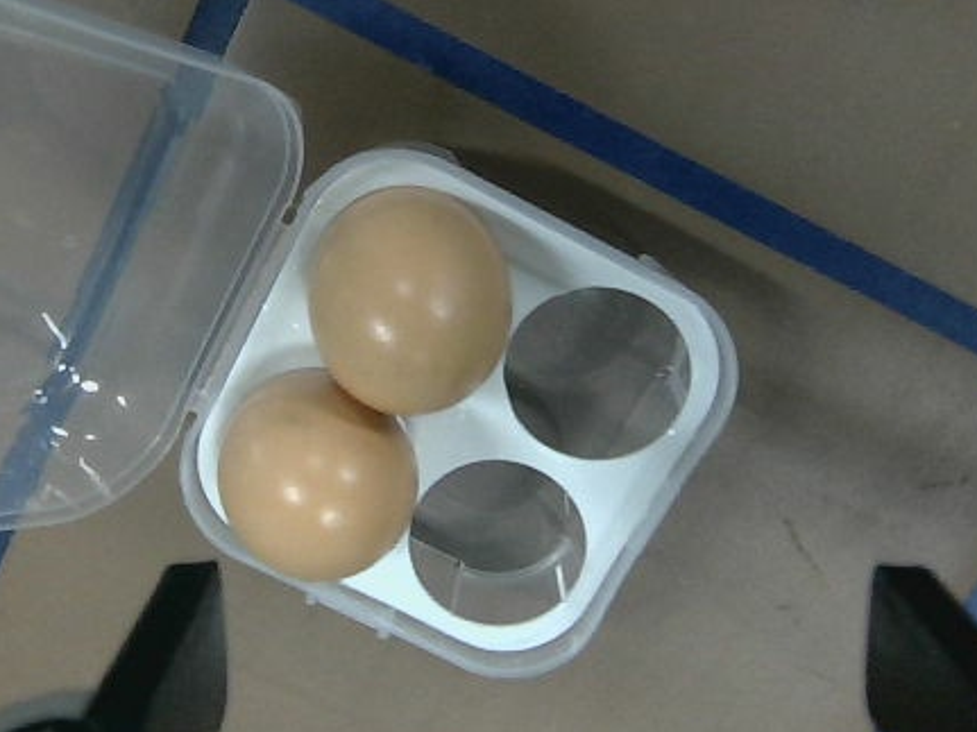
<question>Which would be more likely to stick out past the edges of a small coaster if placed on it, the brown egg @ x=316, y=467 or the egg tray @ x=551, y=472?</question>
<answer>the egg tray</answer>
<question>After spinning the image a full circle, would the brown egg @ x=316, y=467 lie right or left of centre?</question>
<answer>left</answer>
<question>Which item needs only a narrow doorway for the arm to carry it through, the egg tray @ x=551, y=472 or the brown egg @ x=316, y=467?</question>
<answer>the brown egg</answer>
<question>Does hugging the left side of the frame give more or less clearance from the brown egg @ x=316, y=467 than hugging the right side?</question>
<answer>less</answer>
